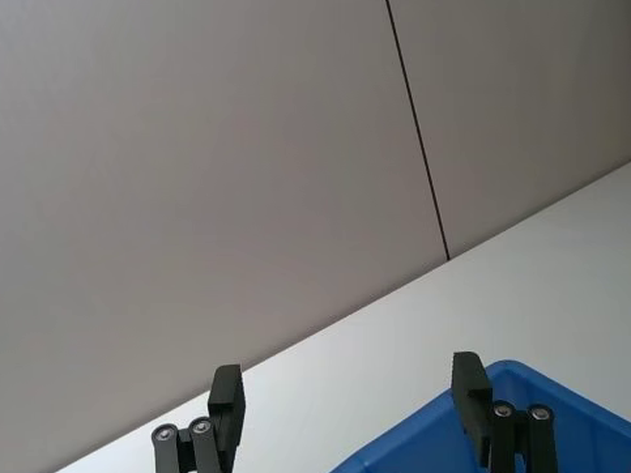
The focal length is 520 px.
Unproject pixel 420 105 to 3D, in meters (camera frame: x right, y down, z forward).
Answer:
(0.124, -0.155, 0.599)

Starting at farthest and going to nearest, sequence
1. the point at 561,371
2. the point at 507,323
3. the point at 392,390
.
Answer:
1. the point at 507,323
2. the point at 392,390
3. the point at 561,371

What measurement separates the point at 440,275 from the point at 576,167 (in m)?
0.296

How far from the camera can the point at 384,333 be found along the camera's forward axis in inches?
21.59

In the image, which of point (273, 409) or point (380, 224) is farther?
point (380, 224)

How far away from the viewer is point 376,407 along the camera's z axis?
1.484 feet

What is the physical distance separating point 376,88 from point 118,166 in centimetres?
28.8

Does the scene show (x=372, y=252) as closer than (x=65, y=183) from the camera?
No

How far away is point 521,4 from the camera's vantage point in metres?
0.635

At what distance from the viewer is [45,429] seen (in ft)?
1.582

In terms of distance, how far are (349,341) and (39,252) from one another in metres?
0.310

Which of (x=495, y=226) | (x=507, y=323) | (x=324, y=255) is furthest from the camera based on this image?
(x=495, y=226)

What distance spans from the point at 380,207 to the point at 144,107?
0.930ft

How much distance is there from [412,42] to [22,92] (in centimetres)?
40.1

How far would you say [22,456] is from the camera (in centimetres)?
47.8

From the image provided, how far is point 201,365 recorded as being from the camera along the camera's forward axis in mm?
540

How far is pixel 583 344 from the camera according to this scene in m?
0.449

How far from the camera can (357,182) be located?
581 mm

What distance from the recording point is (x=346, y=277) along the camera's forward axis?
60.1cm

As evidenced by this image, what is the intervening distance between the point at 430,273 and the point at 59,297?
0.409 metres

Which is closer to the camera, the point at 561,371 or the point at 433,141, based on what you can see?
the point at 561,371

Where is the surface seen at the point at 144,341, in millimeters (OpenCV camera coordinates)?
(-166, 102, 508)

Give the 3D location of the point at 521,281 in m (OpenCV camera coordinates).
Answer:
(0.227, 0.049, 0.566)
